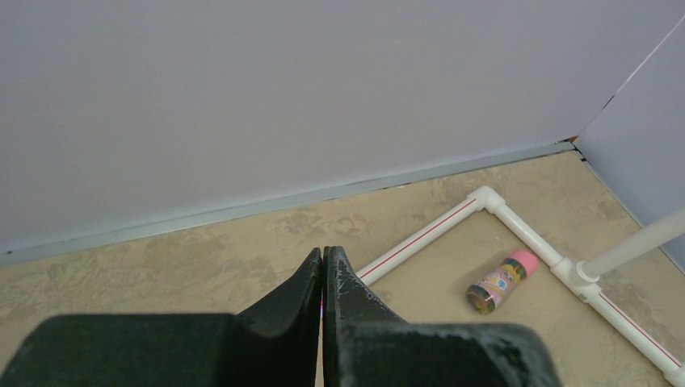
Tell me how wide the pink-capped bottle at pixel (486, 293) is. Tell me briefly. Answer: The pink-capped bottle at pixel (486, 293) measures 36 mm across.
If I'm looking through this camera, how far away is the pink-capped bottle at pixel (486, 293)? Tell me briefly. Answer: The range from the camera to the pink-capped bottle at pixel (486, 293) is 477 mm.
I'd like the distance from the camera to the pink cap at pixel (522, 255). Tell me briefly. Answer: The camera sees the pink cap at pixel (522, 255) at a depth of 525 mm.
